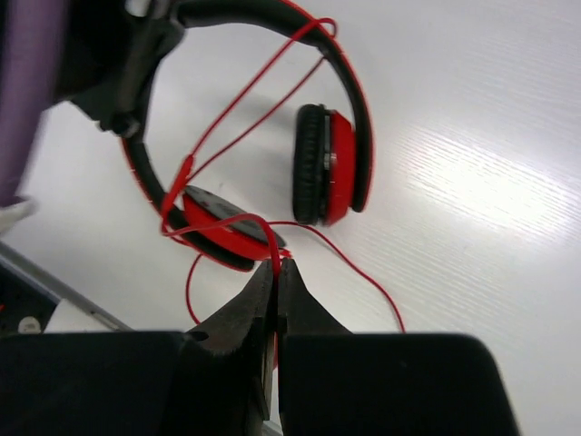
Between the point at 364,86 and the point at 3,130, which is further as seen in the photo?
the point at 364,86

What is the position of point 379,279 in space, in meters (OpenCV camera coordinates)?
(0.083, 0.056, 0.342)

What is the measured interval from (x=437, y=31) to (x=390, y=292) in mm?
255

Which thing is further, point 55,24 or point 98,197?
point 98,197

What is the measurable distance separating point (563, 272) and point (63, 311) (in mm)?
517

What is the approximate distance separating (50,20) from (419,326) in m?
0.335

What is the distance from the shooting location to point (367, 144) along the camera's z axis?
247 millimetres

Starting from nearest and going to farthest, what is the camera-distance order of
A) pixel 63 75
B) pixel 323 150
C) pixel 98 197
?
pixel 63 75
pixel 323 150
pixel 98 197

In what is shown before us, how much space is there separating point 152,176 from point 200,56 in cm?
20.9

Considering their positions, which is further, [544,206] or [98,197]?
[98,197]

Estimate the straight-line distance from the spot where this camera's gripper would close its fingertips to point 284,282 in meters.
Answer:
0.037

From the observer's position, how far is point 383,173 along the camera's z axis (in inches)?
13.63

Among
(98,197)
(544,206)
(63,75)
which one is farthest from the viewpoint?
(98,197)

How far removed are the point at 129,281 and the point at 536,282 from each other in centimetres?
40.6

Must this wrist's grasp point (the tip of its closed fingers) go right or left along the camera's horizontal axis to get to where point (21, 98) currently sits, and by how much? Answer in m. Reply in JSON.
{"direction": "left", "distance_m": 0.085}

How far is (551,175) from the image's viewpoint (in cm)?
31.5

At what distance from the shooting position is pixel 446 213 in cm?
33.2

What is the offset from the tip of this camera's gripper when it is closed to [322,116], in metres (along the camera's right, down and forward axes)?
(0.026, -0.089, 0.092)

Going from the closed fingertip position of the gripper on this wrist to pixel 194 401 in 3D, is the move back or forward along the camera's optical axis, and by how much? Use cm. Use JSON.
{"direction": "back", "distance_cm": 11.2}

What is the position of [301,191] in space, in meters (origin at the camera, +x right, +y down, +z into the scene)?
(0.006, -0.019, 0.236)

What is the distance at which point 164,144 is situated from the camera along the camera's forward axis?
398 mm

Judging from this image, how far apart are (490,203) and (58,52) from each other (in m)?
0.333

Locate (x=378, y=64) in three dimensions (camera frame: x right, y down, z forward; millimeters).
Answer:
(85, -155, 353)

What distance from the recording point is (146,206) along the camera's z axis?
399 millimetres

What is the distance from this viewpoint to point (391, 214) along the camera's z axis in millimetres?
343

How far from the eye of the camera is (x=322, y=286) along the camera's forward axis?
353 mm

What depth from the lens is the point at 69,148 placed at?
16.75 inches
